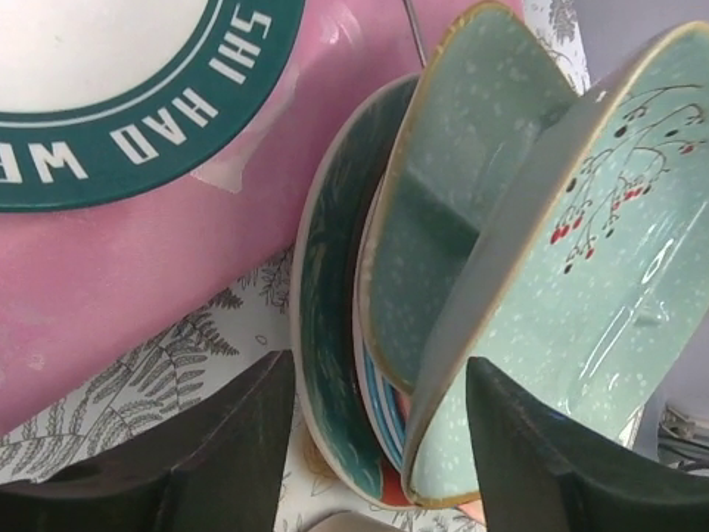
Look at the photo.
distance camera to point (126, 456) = 8.2 centimetres.
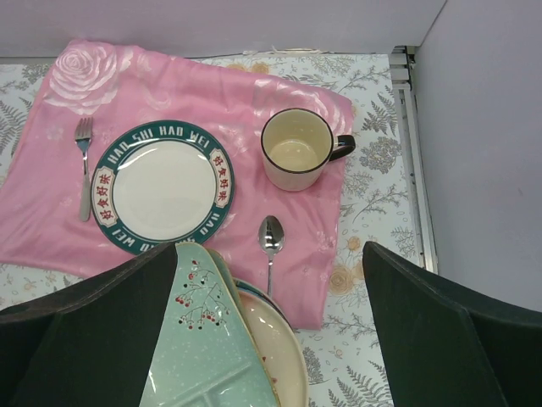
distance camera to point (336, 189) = 46.9 centimetres.
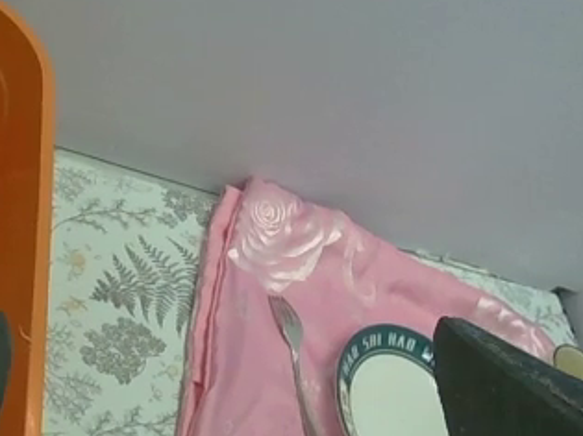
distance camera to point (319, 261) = 74.5 centimetres.
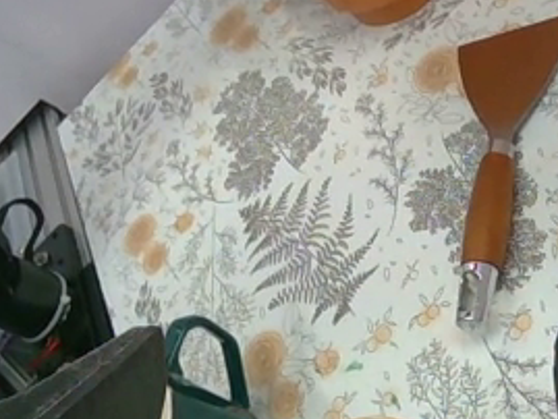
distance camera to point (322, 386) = 51.4 centimetres.
